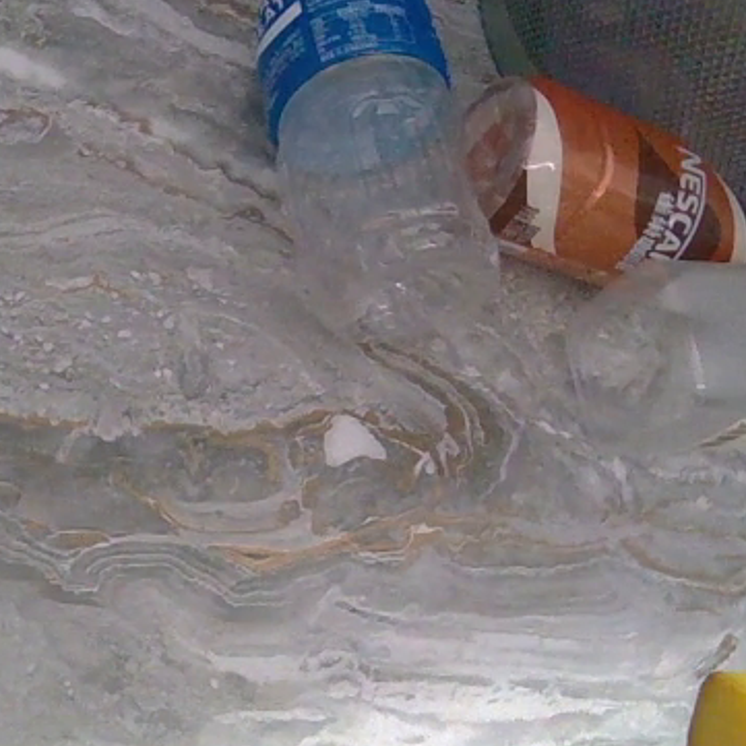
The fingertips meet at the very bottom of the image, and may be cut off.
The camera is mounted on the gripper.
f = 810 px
Q: Which horizontal and vertical shift centers the end effector on the blue-labelled bottle at pixel (356, 98) (millimetres)?
A: right by 24 mm, up by 53 mm
Q: Along the direction of approach, how far does the blue-labelled bottle at pixel (356, 98) lie ahead of the tips (millimetres)?
A: about 203 mm
